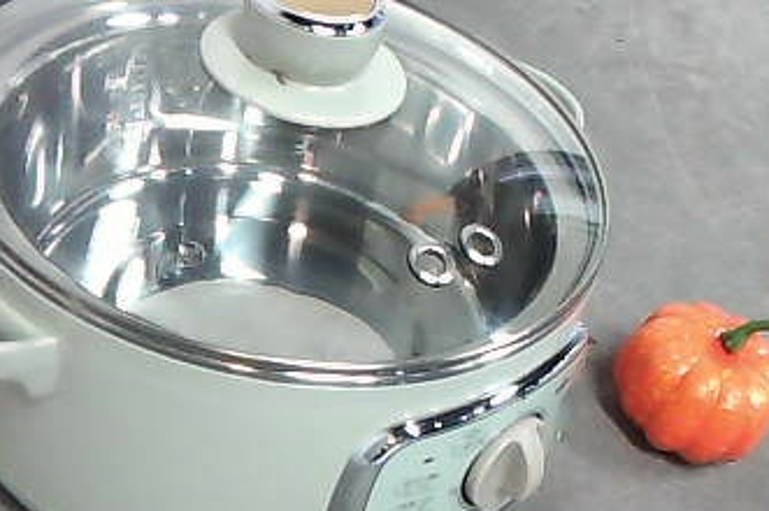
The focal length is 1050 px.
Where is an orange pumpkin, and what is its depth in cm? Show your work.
Position in the image: (702, 377)
Opposite edges: (700, 303), (700, 463)
Apparent size = 463 − 303 = 160 px
Actual size ≈ 8.0 cm
Depth = focal length × actual size / apparent size = 1050 × 8.0 / 160 = 52.5 cm
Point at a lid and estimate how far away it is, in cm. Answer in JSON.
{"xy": [149, 168], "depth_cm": 45.1}
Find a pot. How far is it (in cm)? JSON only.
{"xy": [259, 238], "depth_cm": 50.5}
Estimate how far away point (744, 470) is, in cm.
52.7
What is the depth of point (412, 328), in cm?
49.4
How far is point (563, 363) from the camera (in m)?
0.382
